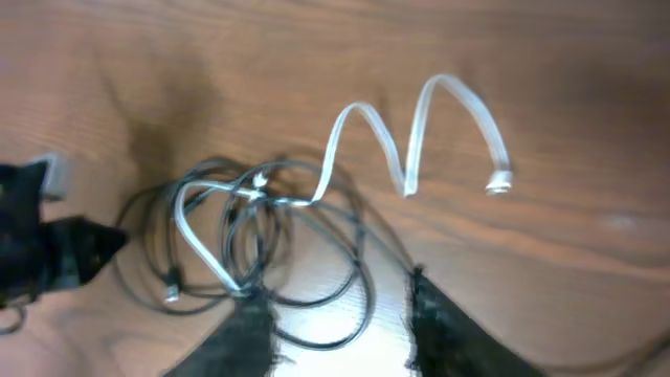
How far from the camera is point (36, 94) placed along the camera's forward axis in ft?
1.67

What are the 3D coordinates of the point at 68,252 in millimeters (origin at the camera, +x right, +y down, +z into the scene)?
(-235, 59, 300)

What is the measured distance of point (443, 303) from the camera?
3.01 inches

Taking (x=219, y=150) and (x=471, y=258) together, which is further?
(x=219, y=150)

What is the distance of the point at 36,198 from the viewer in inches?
11.91

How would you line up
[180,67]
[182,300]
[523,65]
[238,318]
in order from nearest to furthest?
[238,318] → [523,65] → [182,300] → [180,67]

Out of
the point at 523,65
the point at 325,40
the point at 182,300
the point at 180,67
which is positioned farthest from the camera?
the point at 180,67

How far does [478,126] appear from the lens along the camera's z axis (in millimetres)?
295

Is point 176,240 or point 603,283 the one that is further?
point 176,240

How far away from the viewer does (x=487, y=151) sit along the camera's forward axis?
29.0 cm

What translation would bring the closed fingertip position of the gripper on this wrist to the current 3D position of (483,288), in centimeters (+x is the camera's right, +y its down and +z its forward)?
(12.6, 4.9, 18.6)

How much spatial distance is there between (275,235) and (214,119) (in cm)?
15.5

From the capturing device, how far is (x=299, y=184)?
13.66 inches

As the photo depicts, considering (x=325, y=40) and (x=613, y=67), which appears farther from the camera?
(x=325, y=40)

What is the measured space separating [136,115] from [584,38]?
0.49m

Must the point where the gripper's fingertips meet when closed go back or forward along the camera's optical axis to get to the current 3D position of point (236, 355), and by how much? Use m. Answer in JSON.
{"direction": "back", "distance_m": 0.031}

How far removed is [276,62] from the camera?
14.63 inches

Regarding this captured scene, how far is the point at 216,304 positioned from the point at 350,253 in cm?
16.2

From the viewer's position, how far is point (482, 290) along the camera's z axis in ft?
0.92

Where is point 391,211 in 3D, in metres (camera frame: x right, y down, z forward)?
(0.054, 0.022, 0.313)

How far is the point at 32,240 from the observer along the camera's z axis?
0.945 feet

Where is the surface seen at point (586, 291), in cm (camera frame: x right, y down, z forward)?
(19.5, 8.0, 25.7)

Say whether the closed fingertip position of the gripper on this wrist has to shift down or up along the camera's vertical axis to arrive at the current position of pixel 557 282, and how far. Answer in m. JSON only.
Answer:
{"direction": "down", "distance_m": 0.040}

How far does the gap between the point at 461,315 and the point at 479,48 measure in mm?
294

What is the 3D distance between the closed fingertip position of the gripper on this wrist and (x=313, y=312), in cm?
25.0

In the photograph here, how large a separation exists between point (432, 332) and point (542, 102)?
0.28 meters
